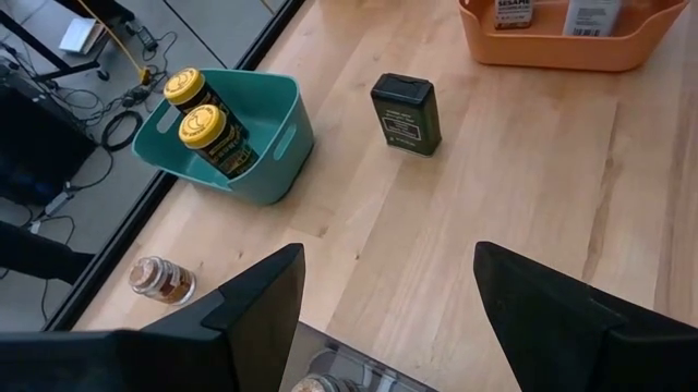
Could you estimate how far the small jar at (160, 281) is from the gripper's fingertips in each direction? Please give signed x, y, z in cm, where the axes are x right, y up, z backward. (-20.5, -6.5, -24.8)
